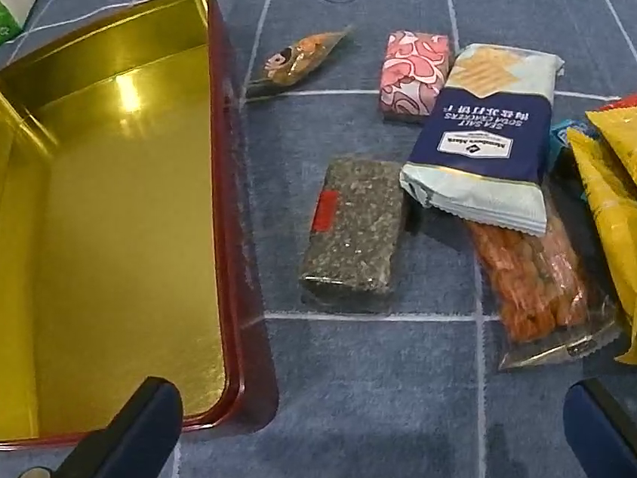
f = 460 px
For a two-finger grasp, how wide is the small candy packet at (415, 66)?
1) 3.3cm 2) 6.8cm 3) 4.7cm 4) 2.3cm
1) 3.3cm

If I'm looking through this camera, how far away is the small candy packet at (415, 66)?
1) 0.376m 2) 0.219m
2) 0.219m

